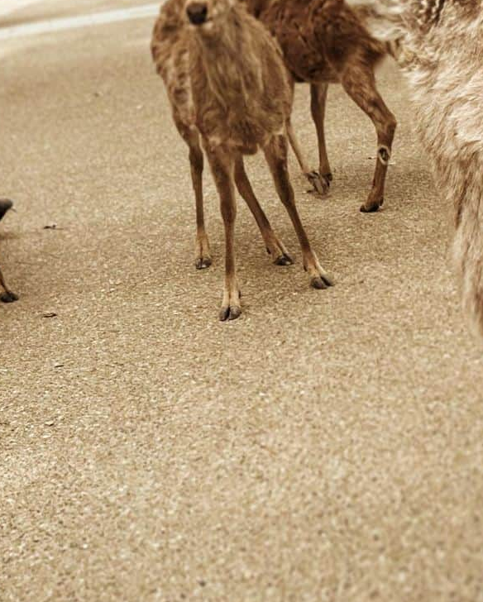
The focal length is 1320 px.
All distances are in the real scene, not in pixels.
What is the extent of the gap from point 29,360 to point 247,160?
3.12m

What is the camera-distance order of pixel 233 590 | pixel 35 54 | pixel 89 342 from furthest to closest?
pixel 35 54 > pixel 89 342 > pixel 233 590

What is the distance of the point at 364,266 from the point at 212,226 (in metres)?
1.48

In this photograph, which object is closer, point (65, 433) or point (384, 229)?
point (65, 433)

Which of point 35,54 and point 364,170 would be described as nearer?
point 364,170

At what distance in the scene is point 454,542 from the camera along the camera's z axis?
146 inches

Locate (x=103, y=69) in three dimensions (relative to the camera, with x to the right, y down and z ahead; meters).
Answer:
(-1.43, -2.40, 13.73)

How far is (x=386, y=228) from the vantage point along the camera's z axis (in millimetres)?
6695

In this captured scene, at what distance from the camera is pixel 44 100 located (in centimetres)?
1290

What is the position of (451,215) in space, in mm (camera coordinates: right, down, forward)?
(528, -215, 3310)

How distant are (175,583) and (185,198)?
4663mm

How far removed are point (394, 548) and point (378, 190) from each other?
342cm

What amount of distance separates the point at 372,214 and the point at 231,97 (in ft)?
3.92

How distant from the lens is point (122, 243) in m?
7.71

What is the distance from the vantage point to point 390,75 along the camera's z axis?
9.86 m

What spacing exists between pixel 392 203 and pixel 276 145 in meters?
1.05

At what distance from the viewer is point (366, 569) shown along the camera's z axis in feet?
12.3

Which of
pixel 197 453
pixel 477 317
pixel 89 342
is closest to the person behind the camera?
pixel 477 317

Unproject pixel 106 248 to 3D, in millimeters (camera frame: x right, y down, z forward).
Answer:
(-785, -305, 7676)

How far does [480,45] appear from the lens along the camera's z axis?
3.33 metres

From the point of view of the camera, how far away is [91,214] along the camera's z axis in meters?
8.51

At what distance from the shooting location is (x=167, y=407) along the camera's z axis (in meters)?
5.33

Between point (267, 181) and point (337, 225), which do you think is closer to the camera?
point (337, 225)
